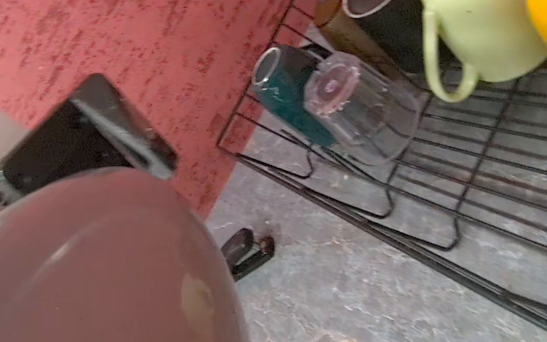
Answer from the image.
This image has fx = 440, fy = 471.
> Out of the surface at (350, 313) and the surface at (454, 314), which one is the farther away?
The surface at (350, 313).
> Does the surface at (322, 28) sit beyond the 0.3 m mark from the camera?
Yes.
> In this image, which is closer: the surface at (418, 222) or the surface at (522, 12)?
The surface at (522, 12).
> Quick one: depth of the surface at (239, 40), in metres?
0.774 m.
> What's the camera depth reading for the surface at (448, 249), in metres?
0.402 m.
